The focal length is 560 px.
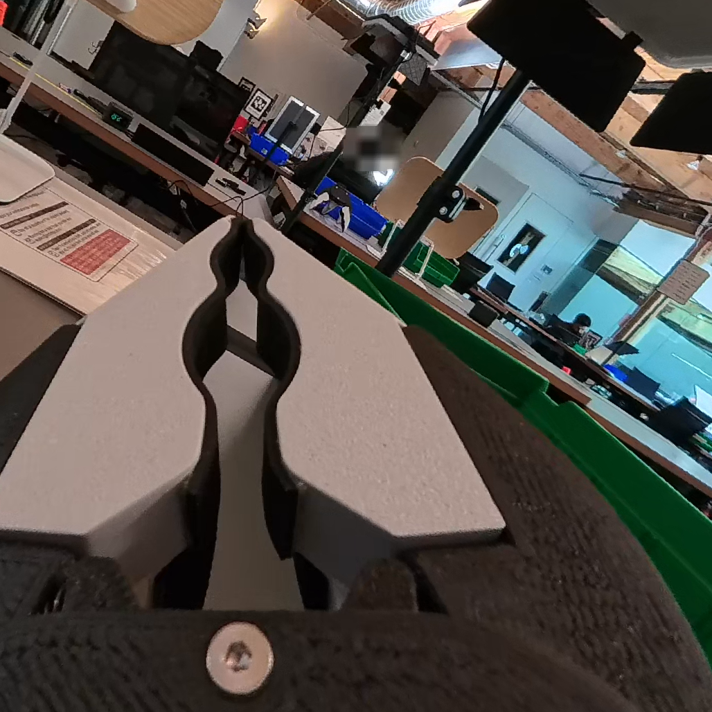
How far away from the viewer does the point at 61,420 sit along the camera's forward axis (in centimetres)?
7.4

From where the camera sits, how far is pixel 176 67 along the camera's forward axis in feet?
8.093

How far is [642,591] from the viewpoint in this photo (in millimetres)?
71

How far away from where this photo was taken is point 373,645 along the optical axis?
57mm

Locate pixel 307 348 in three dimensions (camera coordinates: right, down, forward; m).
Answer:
(-0.009, -0.002, 0.093)

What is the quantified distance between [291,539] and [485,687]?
32 millimetres

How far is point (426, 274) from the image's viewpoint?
7.004 ft

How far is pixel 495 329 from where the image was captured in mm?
2157

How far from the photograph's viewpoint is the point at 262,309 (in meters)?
0.104

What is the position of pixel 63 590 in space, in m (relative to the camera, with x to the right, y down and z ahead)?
(-0.032, 0.025, 0.059)

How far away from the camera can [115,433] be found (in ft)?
0.242

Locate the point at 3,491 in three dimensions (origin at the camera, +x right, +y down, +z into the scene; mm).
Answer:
(-44, 17, 65)

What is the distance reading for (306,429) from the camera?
80mm
